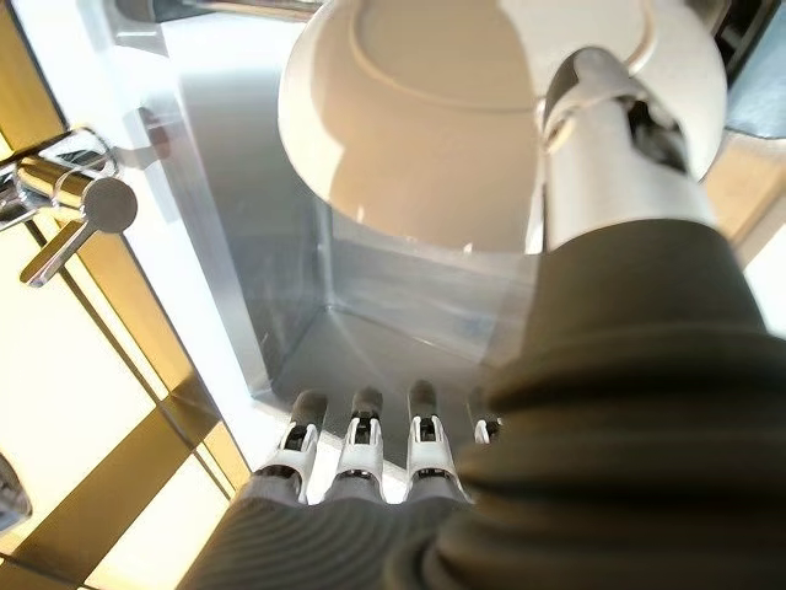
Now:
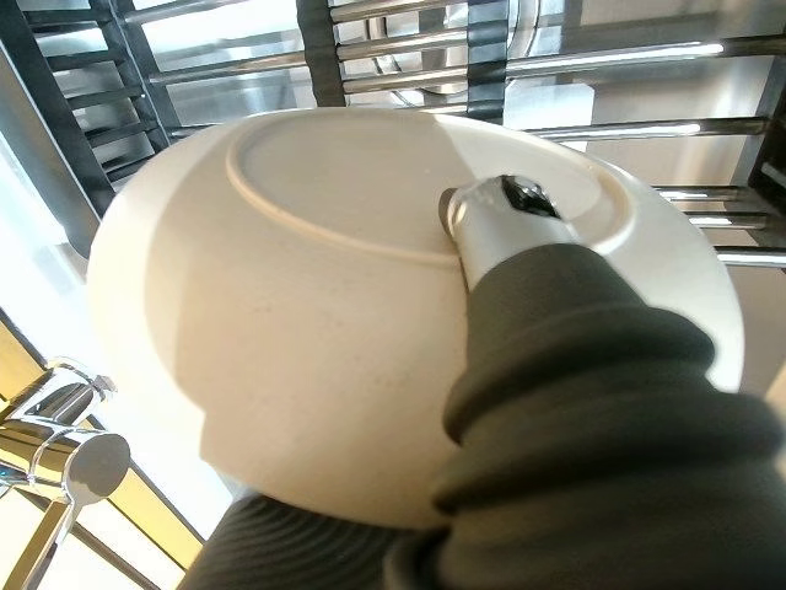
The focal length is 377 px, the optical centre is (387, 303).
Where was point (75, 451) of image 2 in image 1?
[91, 184]
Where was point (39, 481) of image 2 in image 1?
[61, 204]
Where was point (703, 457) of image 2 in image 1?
on the gripper
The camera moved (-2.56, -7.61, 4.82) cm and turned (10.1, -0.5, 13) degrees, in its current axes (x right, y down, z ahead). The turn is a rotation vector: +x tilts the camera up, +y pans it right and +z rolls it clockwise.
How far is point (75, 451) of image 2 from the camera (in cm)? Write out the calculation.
Match in image 1: (91, 184)
Lens distortion: small
Corrected for the turn = (91, 184) rotated by (-10.1, 0.5, -13) degrees = (92, 320)
Shift in y = 320 - 451 = -131 px
Pixels from centre = 320 - 303 = 17 px
Depth = (focal length * move down - pixels from centre * move ahead) / shift = (377 * (-7.61) - 17 * 4.82) / (-131) = (-2868.97 - 81.94) / (-131) = -2950.91 / (-131) = 22.5 cm
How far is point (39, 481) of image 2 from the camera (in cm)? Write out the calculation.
Match in image 1: (61, 204)
Lens distortion: small
Corrected for the turn = (61, 204) rotated by (-10.1, 0.5, -13) degrees = (65, 346)
Shift in y = 346 - 481 = -135 px
Pixels from centre = 346 - 303 = 43 px
Depth = (focal length * move down - pixels from centre * move ahead) / shift = (377 * (-7.61) - 43 * 4.82) / (-135) = (-2868.97 - 207.26) / (-135) = -3076.23 / (-135) = 22.8 cm
